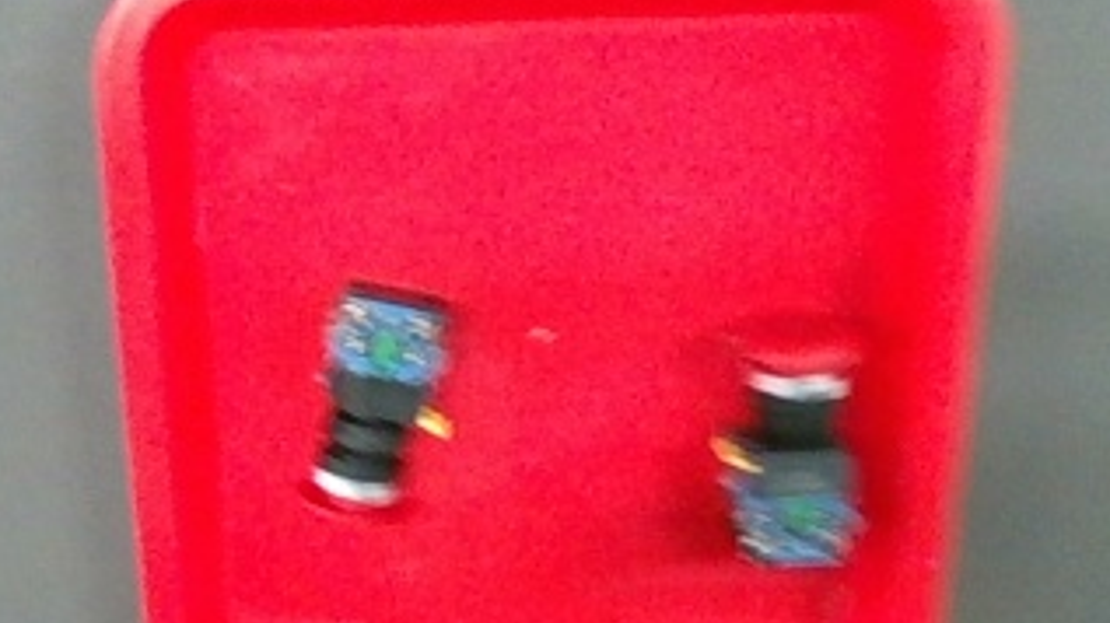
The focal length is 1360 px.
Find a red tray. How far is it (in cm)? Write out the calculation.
Pixel: (569, 183)
Opposite edges: (126, 437), (969, 414)
Size in pixels = √((969 − 126)² + (437 − 414)²) = 843 px
Actual size ≈ 27.3 cm
Depth = focal length × actual size / size in pixels = 1360 × 27.3 / 843 = 44.0 cm
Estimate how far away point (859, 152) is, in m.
0.431
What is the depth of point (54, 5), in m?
0.421
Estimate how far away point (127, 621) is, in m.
0.488
